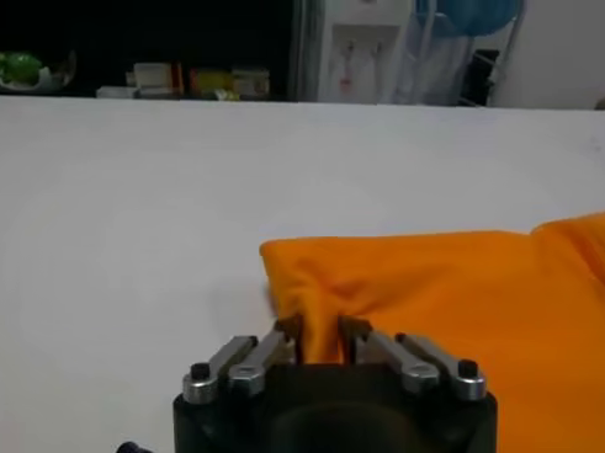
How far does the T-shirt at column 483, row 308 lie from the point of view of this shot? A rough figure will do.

About 27 cm

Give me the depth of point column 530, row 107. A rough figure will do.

About 203 cm

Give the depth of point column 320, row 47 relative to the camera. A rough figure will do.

About 136 cm

